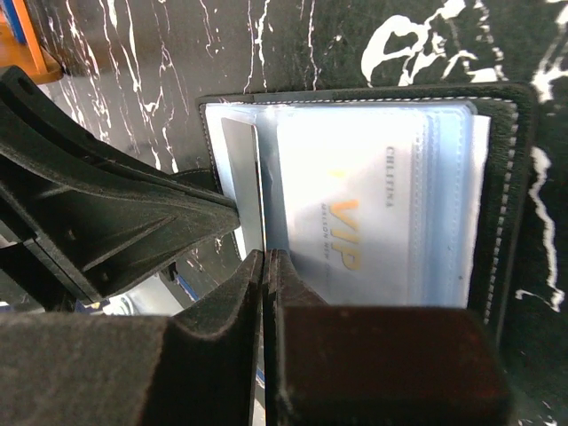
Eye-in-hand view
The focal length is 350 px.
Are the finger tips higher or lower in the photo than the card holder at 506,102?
Lower.
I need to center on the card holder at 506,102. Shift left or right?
Right.
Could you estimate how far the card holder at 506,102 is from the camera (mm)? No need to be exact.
81mm.
